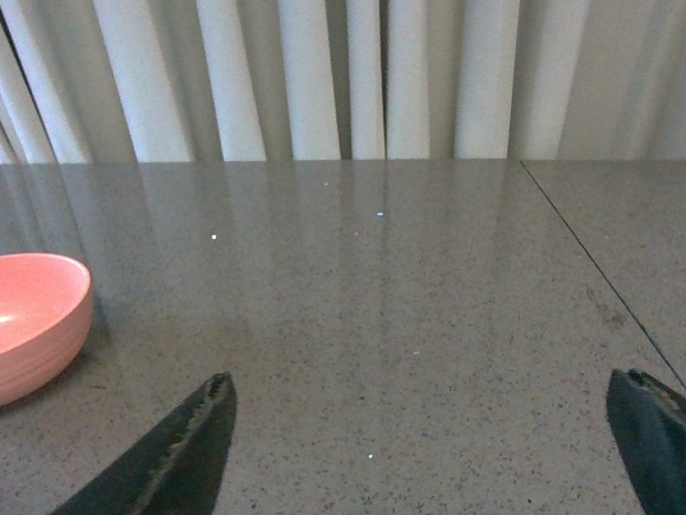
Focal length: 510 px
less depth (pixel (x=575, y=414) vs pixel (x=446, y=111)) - Pixel (x=575, y=414)
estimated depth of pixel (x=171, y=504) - 73 millimetres
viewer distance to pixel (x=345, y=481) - 271 millimetres
